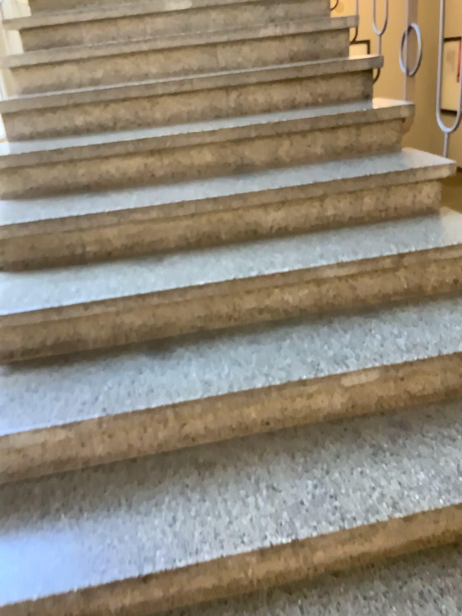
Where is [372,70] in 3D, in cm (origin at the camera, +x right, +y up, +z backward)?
(58, 94, -212)

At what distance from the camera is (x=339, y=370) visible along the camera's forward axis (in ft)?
4.18

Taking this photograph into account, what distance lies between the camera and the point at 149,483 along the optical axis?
123cm

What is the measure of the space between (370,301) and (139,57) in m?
1.55

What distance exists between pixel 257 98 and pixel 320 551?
1.74m

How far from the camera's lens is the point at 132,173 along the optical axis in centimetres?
191

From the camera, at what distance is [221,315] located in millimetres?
1531

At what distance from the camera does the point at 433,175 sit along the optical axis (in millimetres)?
1768

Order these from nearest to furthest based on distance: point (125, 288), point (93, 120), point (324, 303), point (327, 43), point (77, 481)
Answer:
point (77, 481) → point (125, 288) → point (324, 303) → point (93, 120) → point (327, 43)

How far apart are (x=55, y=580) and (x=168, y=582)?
8.8 inches

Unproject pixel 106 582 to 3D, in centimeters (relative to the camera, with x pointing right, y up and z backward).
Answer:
(-24, -55, -102)

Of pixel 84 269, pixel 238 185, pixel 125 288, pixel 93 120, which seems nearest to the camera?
pixel 125 288

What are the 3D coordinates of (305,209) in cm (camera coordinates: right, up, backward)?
(25, 31, -173)

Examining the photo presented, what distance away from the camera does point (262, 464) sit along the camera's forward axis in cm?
124

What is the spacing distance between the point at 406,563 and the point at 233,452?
0.46 metres

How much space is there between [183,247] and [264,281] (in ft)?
1.23

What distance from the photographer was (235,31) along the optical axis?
2314 mm

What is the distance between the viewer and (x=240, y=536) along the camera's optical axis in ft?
3.46

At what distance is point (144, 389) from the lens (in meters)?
1.28

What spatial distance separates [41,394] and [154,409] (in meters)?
0.30

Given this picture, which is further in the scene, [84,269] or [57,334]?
[84,269]

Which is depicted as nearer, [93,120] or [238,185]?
[238,185]
